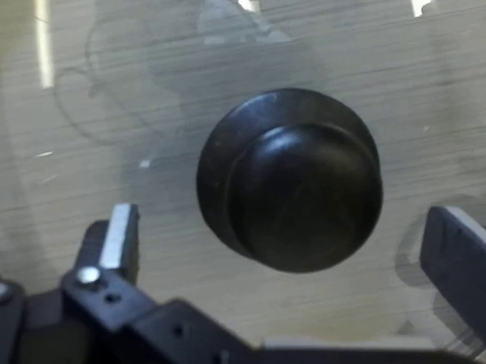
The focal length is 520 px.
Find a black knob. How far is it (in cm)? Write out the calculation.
Pixel: (289, 180)
Edges: (206, 142), (378, 215)
Apparent size = sqrt((378 - 206)**2 + (215 - 142)**2) = 187 px
Actual size ~ 5.6 cm
Distance from the camera = focal length * actual size / apparent size = 520 * 5.6 / 187 = 15.6 cm
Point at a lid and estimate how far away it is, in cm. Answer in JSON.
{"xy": [140, 15], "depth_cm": 19.0}
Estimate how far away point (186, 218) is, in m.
0.210
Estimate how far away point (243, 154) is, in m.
0.152
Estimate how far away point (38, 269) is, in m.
0.215
